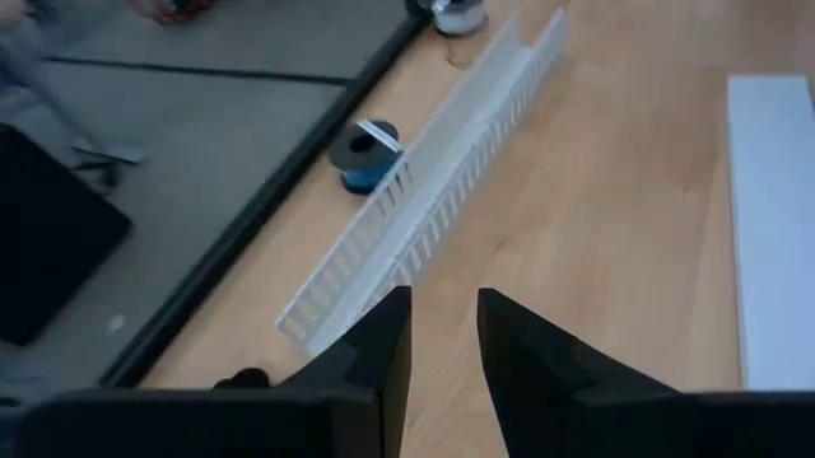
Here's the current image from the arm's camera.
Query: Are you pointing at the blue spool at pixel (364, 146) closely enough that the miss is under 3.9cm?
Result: nope
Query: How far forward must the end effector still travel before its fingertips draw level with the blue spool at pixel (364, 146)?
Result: 29.7cm
